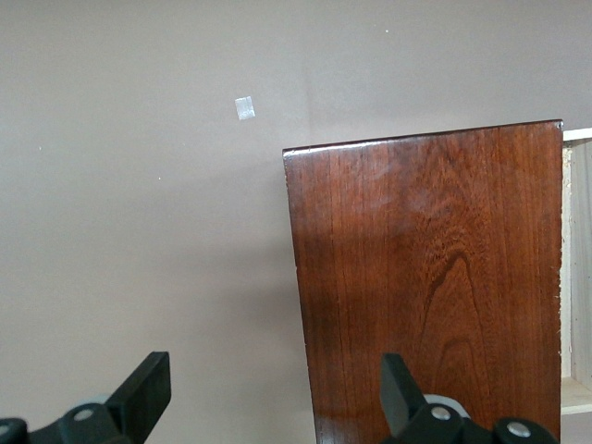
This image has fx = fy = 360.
Distance from camera: which is greater, point (209, 297) or the box at (435, 278)?
Answer: point (209, 297)
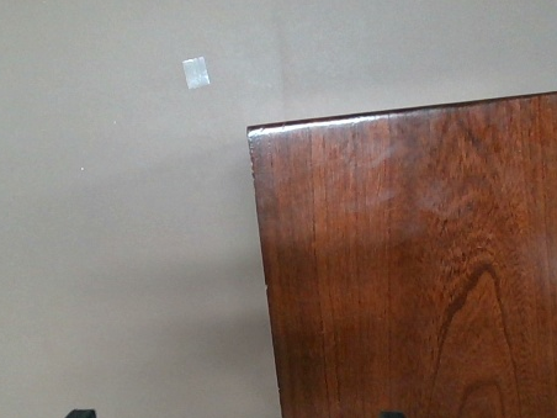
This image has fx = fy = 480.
Distance from camera: which is greater, point (148, 303) or the box at (449, 310)?
Answer: point (148, 303)
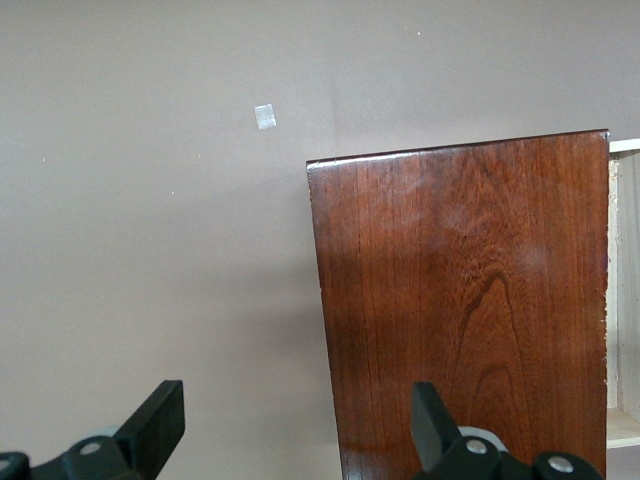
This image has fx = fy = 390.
Distance from camera: which is greater, point (480, 62) or the dark wooden box at (461, 299)?
Answer: point (480, 62)
